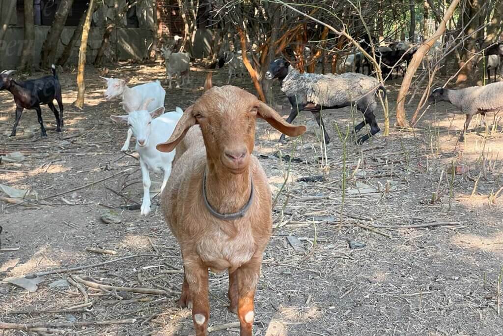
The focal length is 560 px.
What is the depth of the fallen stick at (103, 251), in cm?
479.3
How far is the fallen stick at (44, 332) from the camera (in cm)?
360.5
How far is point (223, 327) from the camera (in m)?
3.63
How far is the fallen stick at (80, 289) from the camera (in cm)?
413.3
